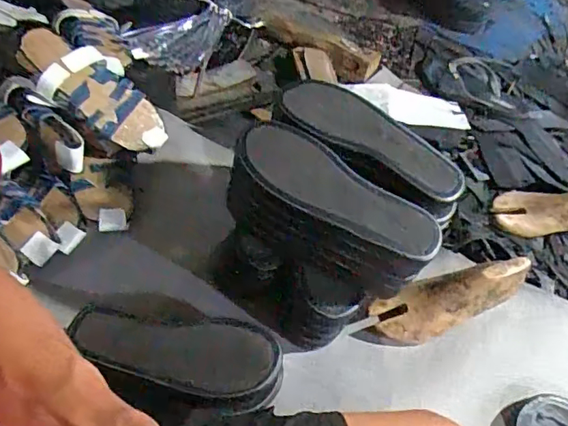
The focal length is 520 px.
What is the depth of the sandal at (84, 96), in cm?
74.9
